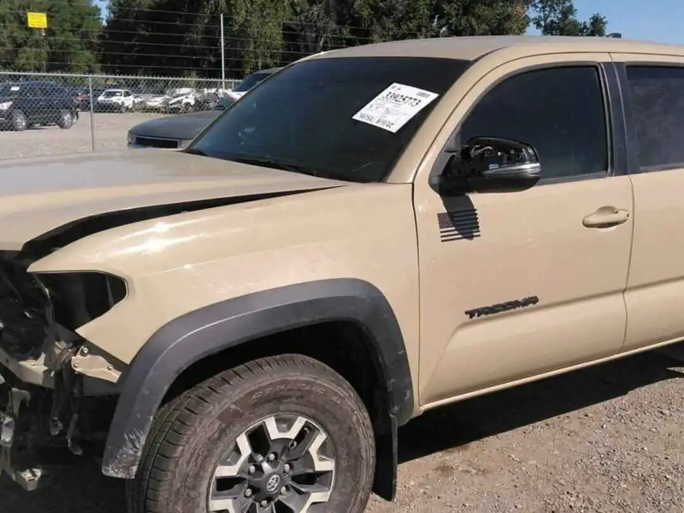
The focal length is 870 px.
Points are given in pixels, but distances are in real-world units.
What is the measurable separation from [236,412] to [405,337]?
710mm

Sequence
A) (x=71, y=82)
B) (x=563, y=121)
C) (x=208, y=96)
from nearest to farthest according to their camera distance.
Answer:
(x=563, y=121) → (x=208, y=96) → (x=71, y=82)

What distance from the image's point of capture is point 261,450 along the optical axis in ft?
9.77

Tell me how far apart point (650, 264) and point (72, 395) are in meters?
2.60

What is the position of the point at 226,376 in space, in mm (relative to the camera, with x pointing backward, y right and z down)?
(-2880, -376, 396)

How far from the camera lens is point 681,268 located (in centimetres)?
412

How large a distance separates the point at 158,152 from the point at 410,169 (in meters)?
1.52

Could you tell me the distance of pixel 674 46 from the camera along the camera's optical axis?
14.5 feet

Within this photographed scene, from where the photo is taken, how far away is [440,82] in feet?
11.8

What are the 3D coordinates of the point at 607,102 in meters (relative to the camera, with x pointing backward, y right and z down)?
(-3.94, 1.20, -0.70)

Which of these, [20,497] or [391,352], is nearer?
[391,352]

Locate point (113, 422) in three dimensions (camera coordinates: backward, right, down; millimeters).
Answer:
(-2646, -684, 501)

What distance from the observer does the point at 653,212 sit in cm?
394

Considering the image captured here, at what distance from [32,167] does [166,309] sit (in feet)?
4.71

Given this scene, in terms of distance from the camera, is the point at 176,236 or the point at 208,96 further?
the point at 208,96

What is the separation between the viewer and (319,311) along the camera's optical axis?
2.94m

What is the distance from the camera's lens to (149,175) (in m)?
3.48

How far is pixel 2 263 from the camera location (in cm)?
301

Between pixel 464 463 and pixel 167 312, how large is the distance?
2.00 metres

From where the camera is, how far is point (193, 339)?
2.69 metres

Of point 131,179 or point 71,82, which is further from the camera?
point 71,82

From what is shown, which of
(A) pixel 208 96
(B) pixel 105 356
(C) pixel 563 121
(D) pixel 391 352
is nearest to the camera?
(B) pixel 105 356

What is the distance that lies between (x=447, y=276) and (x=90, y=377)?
1.34m
